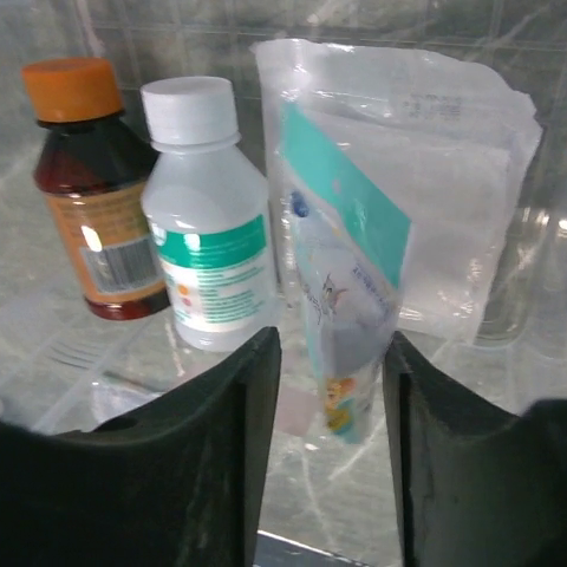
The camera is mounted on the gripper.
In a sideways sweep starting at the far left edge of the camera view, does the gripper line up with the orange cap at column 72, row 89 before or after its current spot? Before
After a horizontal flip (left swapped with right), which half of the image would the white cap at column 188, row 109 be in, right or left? Right
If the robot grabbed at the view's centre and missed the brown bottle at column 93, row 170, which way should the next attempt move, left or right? Left
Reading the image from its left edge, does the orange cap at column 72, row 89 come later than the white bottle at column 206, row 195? No
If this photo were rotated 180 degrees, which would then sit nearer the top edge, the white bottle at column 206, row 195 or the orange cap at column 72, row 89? The white bottle
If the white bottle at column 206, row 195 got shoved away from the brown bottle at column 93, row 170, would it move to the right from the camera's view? Yes
